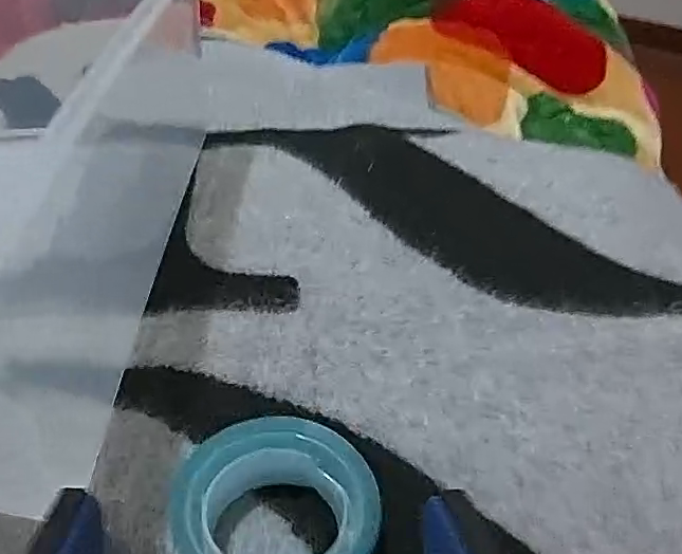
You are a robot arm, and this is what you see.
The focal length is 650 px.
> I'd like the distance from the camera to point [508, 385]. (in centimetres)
That's 15.2 cm.
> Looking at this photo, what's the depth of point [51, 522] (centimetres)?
It's 9.4 cm away.
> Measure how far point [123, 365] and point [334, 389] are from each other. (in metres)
roughly 0.051 m
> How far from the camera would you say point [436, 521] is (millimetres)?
I'd estimate 106 mm.
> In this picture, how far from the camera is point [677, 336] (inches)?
Around 6.4 in.
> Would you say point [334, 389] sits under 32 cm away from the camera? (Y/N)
Y
